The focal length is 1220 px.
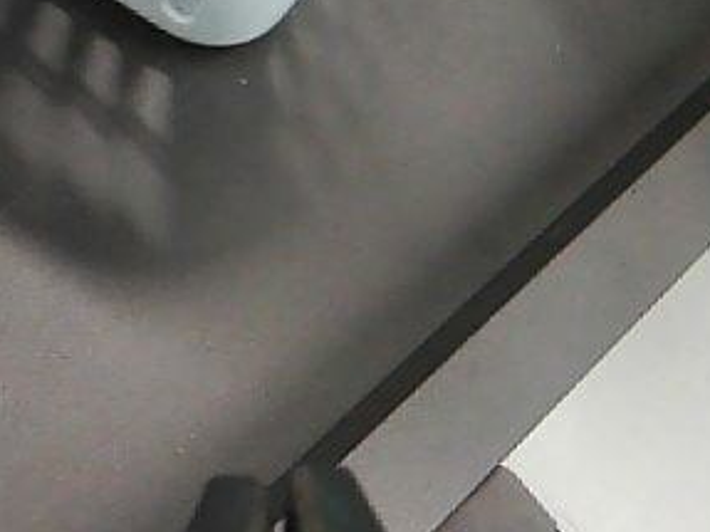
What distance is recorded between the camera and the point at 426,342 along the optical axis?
0.33 meters

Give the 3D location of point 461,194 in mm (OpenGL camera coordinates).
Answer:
(32, 22, -366)

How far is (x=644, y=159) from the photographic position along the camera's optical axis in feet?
1.11

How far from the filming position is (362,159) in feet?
1.18

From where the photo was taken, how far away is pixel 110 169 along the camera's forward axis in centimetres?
33.5

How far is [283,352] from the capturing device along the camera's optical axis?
12.97 inches

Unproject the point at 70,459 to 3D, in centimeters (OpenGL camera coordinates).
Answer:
(-7.0, -4.8, -30.0)

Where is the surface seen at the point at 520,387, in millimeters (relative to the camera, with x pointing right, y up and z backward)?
(38, -28, -289)

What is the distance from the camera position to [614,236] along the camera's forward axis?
0.31m

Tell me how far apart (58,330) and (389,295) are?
93mm

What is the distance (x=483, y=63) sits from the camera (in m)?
0.39

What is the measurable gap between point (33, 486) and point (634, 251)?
160 mm

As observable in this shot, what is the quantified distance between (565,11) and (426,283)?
115 millimetres

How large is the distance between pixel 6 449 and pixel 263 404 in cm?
6.7

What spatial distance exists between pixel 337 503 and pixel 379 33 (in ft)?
0.94

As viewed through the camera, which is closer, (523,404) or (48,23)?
(523,404)

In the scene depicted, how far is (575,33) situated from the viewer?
403 mm

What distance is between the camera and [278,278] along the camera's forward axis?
337 millimetres
